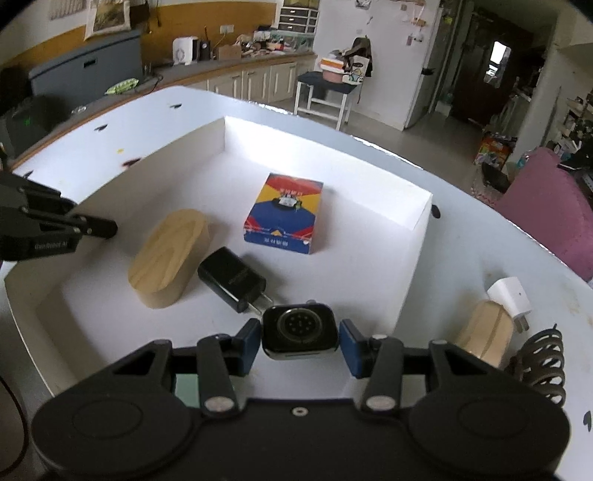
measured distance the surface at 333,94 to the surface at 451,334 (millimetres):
2707
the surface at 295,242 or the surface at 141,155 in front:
surface at 295,242
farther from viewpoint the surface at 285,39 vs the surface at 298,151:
surface at 285,39
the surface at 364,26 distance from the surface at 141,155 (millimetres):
2594
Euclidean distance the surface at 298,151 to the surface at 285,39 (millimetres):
2629
